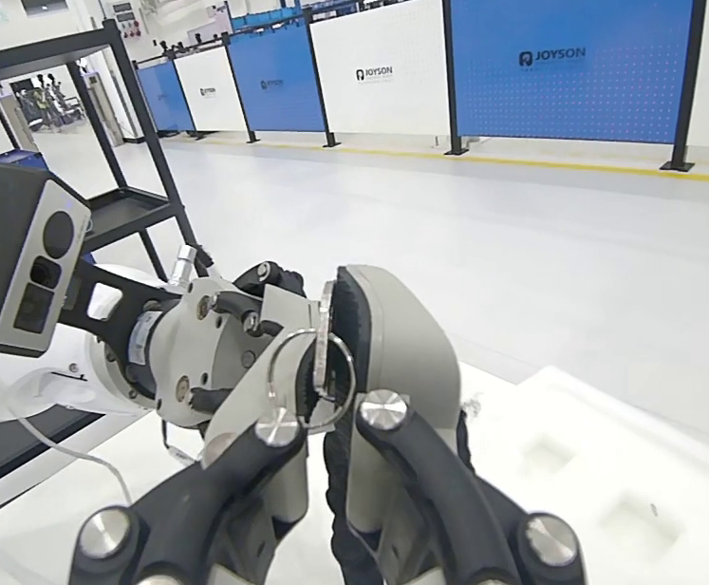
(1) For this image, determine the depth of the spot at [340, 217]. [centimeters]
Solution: 294.1 cm
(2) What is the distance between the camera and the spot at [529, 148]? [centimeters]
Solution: 353.7 cm
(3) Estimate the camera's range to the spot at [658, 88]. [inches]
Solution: 105.4 in
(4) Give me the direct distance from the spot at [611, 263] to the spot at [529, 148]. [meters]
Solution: 1.926 m
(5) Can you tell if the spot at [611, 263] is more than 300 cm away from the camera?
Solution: nope
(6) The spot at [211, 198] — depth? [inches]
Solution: 153.6 in
